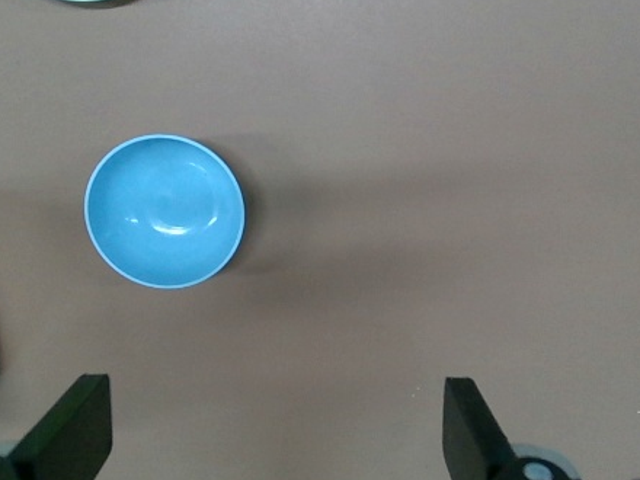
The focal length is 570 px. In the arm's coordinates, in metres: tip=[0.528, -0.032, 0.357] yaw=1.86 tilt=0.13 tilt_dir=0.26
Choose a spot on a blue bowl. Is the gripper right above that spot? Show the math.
Blue bowl: pixel (163, 200)
Where the gripper would land: (305, 158)
Offset right in the image ≈ -0.129 m
Offset up in the image ≈ -0.033 m
Image right, in the arm's axes = (cos(yaw), sin(yaw)) = (cos(1.86), sin(1.86)) = (-0.285, 0.958)
Image up, in the arm's axes = (-sin(yaw), cos(yaw)) = (-0.958, -0.285)
Move = offset right · image right + offset up · image up = -0.129 · (-0.285, 0.958) + (-0.033) · (-0.958, -0.285) = (0.068, -0.114) m
Goal = tip + move = (0.528, -0.032) + (0.068, -0.114) = (0.596, -0.146) m
Length of the move = √(0.068² + (-0.114)²) = 0.133 m
Lined up (within 0.02 m)? 0.133 ≥ 0.02, so no
